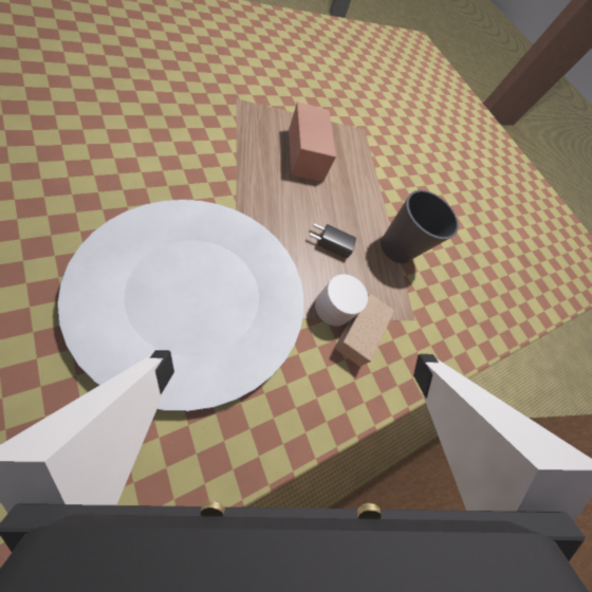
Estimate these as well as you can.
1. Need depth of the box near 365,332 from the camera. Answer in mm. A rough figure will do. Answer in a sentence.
The range from the camera to the box near 365,332 is 350 mm.
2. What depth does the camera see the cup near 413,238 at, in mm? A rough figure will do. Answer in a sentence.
In camera coordinates, the cup near 413,238 has a depth of 391 mm.
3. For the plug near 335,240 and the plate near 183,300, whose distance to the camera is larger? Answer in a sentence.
Checking the plug near 335,240 against the plate near 183,300, the farther from the camera turns out to be the plug.
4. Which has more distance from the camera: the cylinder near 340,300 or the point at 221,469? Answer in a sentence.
Ranking the point at 221,469 and the cylinder near 340,300 by depth, the farther comes out as the cylinder near 340,300.
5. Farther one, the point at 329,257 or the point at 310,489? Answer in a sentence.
Out of the point at 329,257 and the point at 310,489, the one further from the camera is the point at 310,489.
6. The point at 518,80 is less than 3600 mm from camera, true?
yep
